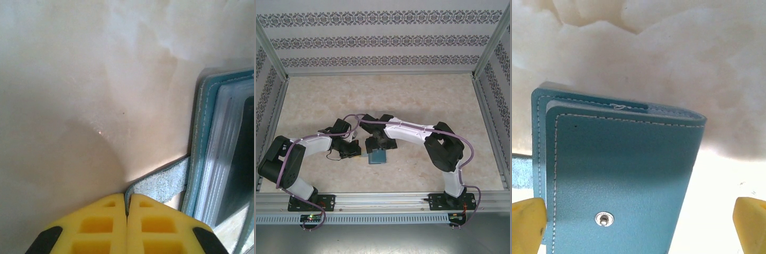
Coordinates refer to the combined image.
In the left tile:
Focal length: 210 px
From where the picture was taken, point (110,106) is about 72 mm away.
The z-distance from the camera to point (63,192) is 75 mm.
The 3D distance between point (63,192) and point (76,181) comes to 6 mm.
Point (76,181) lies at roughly 76 mm from the camera.
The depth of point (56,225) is 66 mm.
